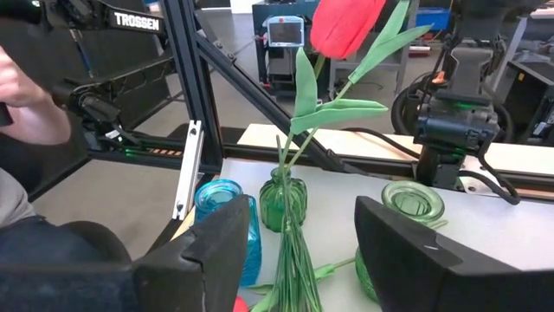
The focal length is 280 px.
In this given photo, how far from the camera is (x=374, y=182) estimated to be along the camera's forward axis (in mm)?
430

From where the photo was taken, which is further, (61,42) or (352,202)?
(61,42)

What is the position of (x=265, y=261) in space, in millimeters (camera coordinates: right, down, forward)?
(-16, 129, 347)

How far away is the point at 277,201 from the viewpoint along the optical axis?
1.189ft

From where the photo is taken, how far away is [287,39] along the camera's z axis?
221.5cm

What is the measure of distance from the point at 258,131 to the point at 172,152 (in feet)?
0.582

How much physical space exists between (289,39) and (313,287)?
7.265 ft

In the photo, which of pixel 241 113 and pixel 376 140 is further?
pixel 241 113

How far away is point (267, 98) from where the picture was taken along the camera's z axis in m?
0.396

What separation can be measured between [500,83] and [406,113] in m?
0.957

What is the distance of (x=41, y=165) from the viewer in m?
1.711

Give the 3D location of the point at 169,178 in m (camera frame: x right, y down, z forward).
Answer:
(-0.700, 0.132, 1.792)

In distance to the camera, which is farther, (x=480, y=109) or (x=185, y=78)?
(x=185, y=78)

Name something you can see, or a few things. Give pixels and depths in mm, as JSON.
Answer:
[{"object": "wide green vase", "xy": [412, 202], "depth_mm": 242}, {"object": "blue vase", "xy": [254, 246], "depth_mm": 268}, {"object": "small green vase", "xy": [280, 200], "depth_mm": 362}]

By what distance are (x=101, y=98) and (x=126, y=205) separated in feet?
4.248

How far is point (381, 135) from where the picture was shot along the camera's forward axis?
21.77 inches

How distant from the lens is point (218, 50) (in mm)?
365

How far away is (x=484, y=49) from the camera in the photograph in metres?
0.339
